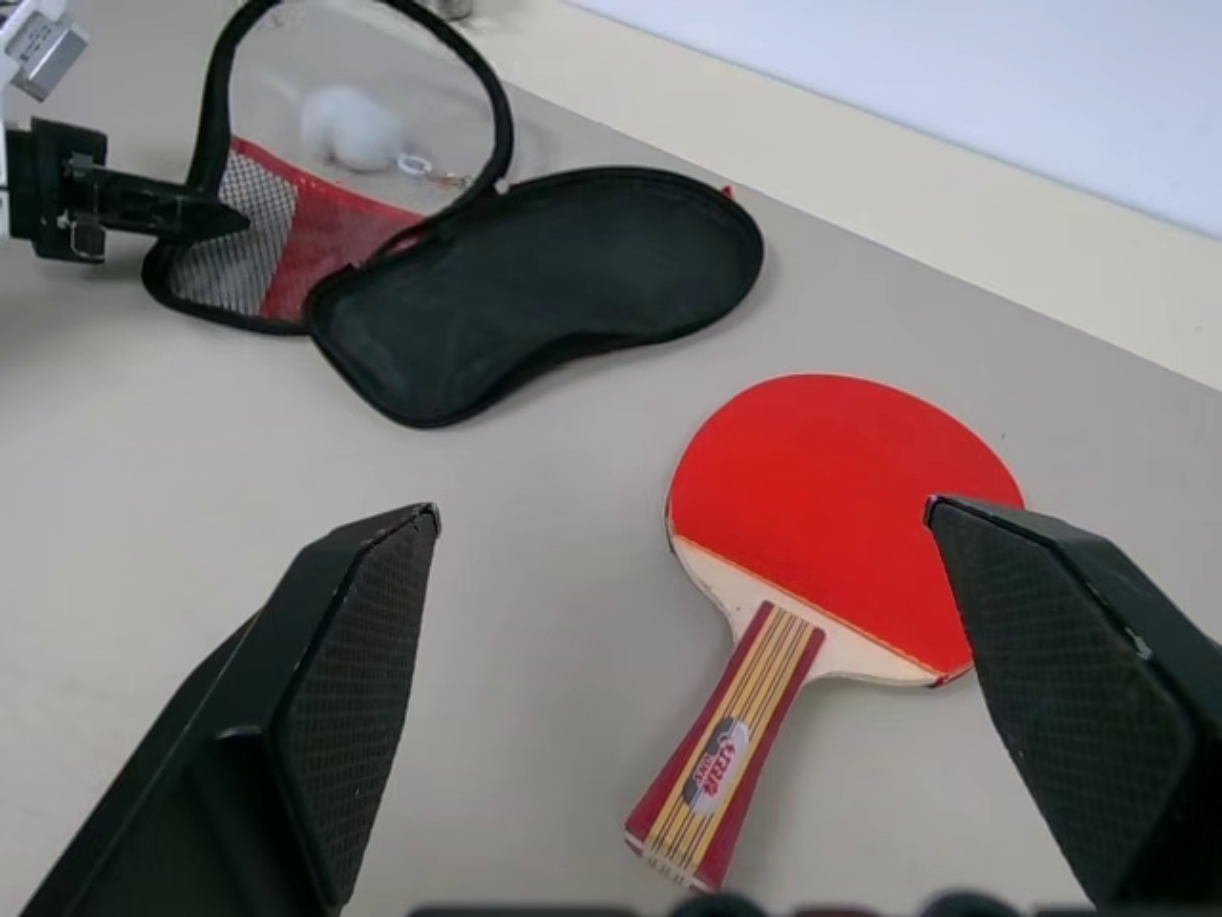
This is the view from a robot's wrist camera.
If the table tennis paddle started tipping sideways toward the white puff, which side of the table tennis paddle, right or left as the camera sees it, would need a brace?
left
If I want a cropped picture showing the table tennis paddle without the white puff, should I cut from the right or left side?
left
